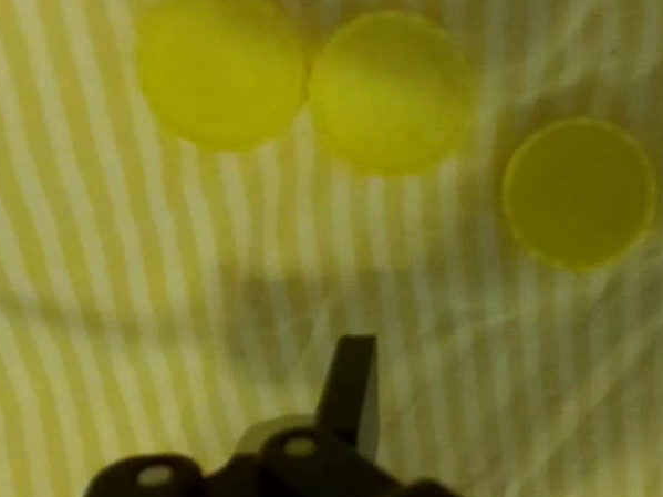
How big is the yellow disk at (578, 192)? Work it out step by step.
Physical size ≈ 3.1 cm
Edge pixels: (532, 250), (626, 133)
Apparent size = √((626 - 532)² + (250 - 133)²) = 150 px
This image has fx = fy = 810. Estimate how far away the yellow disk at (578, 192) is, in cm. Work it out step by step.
Depth = focal length · physical size / apparent size = 810 · 3.1 / 150 = 16.7 cm
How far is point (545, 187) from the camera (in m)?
0.17
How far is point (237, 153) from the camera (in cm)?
16.4
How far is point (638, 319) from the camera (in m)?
0.19
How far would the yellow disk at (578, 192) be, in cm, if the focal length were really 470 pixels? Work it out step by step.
Depth = focal length · physical size / apparent size = 470 · 3.1 / 150 = 9.7 cm
